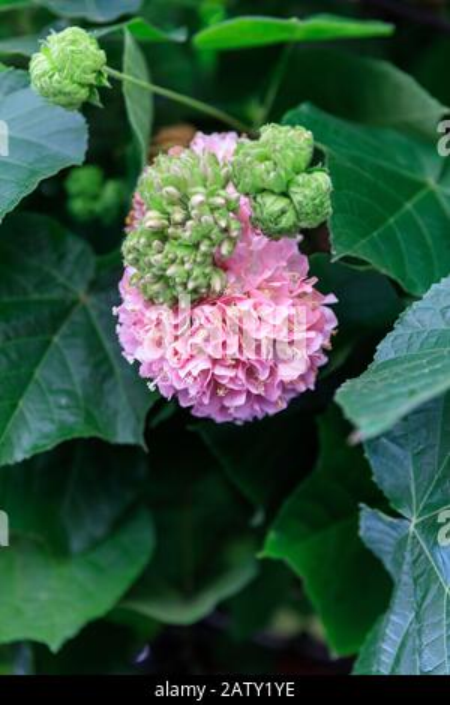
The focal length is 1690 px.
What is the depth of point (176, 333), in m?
0.776
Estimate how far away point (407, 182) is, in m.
0.906
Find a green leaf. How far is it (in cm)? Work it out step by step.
Location: (332, 540)
Edges: (329, 411), (344, 651)
Span in pixels = √((344 - 329)² + (651 - 411)²) = 240 px
True span ≈ 13.5 cm
Distance = focal length × true span / span in pixels = 1690 × 13.5 / 240 = 95.1 cm
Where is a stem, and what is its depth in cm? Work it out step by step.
Location: (182, 99)
Edges: (107, 69), (249, 128)
Span in pixels = √((249 - 107)² + (128 - 69)²) = 154 px
True span ≈ 8.5 cm
Distance = focal length × true span / span in pixels = 1690 × 8.5 / 154 = 93.3 cm
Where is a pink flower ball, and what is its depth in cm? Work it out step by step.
Location: (233, 329)
Edges: (170, 398), (299, 254)
Span in pixels = √((299 - 170)² + (398 - 254)²) = 193 px
True span ≈ 9.0 cm
Distance = focal length × true span / span in pixels = 1690 × 9.0 / 193 = 78.8 cm
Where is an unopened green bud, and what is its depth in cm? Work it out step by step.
Location: (183, 227)
Edges: (168, 302), (197, 155)
Span in pixels = √((197 - 168)² + (302 - 155)²) = 150 px
True span ≈ 6.8 cm
Distance = focal length × true span / span in pixels = 1690 × 6.8 / 150 = 76.6 cm
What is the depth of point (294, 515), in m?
0.938
